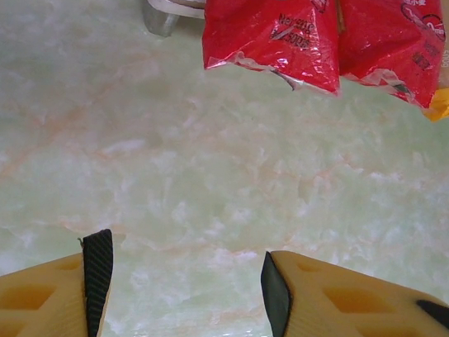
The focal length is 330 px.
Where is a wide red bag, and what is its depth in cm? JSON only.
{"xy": [271, 12], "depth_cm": 15.9}
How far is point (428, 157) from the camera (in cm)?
32.6
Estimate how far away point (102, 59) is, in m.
0.234
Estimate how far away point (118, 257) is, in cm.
21.9
